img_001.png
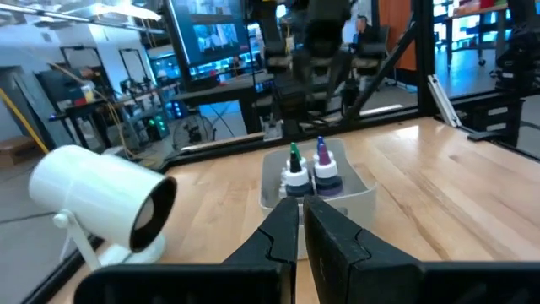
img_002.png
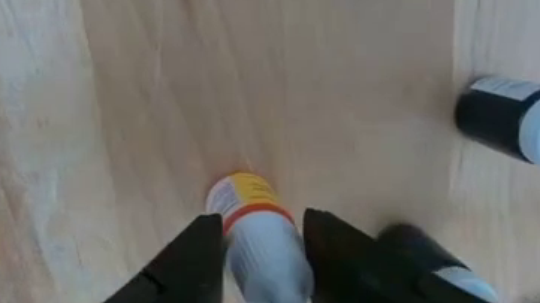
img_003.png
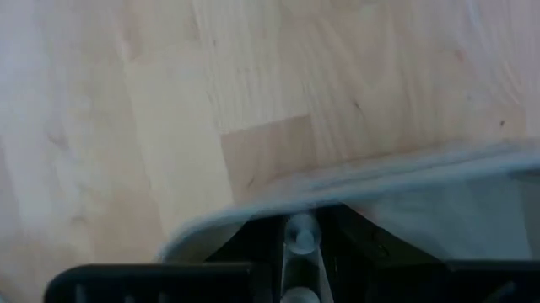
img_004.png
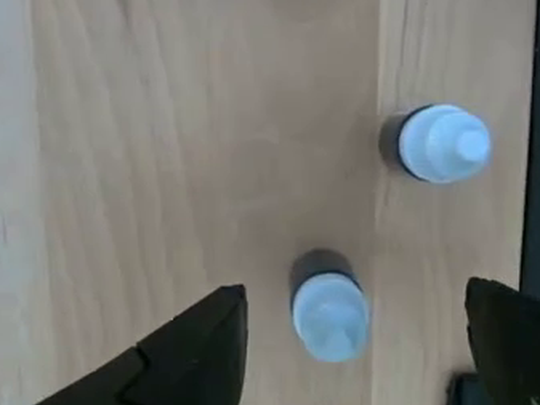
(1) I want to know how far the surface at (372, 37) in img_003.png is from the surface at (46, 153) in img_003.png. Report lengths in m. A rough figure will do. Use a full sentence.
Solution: The vector from the surface at (372, 37) in img_003.png to the surface at (46, 153) in img_003.png has a length of 0.2 meters.
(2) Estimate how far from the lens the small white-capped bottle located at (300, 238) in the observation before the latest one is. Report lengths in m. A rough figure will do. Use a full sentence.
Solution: Measured from the camera, the small white-capped bottle located at (300, 238) in the observation before the latest one is 0.1 meters away.
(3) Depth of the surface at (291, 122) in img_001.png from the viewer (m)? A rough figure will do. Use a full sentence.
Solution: The estimated depth of the surface at (291, 122) in img_001.png from the camera is 0.8 meters.
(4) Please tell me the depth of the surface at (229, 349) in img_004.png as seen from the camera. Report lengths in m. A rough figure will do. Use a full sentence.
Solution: The z-distance from the camera to the surface at (229, 349) in img_004.png is 0.1 meters.
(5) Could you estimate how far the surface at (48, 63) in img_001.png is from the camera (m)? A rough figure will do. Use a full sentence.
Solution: The surface at (48, 63) in img_001.png is at a depth of 4.1 meters.
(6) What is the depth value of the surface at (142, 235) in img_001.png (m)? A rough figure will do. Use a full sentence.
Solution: From the lens, the surface at (142, 235) in img_001.png is about 0.4 meters away.
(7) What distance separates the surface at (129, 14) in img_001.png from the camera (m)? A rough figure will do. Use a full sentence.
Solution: The range from the camera to the surface at (129, 14) in img_001.png is 4.5 meters.
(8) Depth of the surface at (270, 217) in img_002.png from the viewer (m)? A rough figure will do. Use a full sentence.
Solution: The surface at (270, 217) in img_002.png has a depth from the camera of 0.1 meters.
